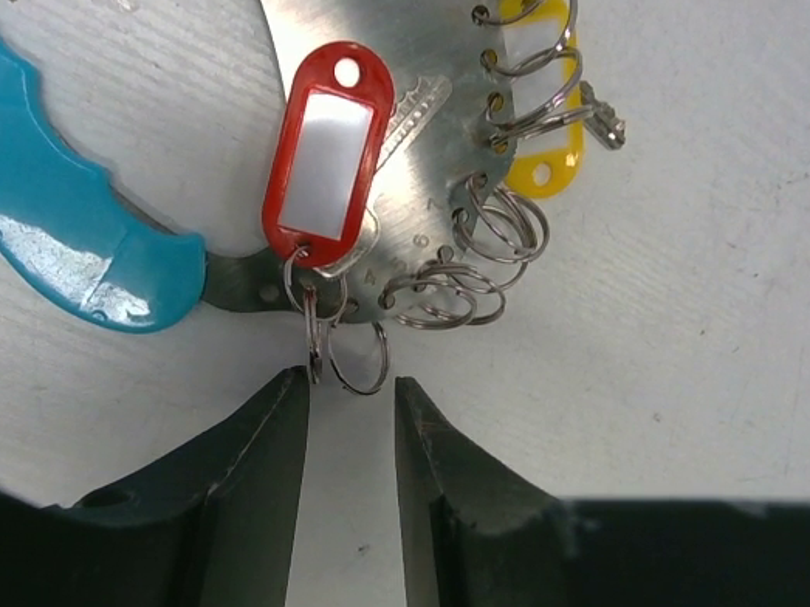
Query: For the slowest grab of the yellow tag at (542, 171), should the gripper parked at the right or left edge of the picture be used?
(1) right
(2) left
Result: 2
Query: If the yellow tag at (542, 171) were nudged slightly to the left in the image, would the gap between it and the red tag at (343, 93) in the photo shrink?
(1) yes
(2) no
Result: 1
